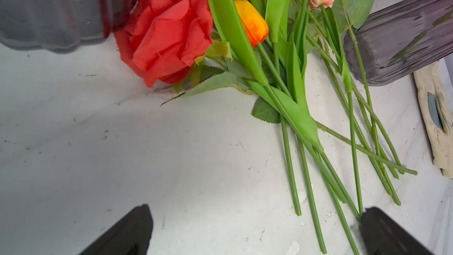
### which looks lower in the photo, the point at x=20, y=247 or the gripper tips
The point at x=20, y=247.

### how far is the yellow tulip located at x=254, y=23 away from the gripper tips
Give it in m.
0.147

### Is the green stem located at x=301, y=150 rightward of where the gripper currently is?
Yes.

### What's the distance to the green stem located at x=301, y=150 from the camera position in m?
0.232

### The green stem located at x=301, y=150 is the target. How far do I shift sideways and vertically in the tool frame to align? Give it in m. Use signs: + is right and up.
0.045, -0.065

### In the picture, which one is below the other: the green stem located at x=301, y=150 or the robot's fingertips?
The robot's fingertips.

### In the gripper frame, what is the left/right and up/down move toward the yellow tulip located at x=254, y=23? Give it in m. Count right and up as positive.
-0.004, 0.054

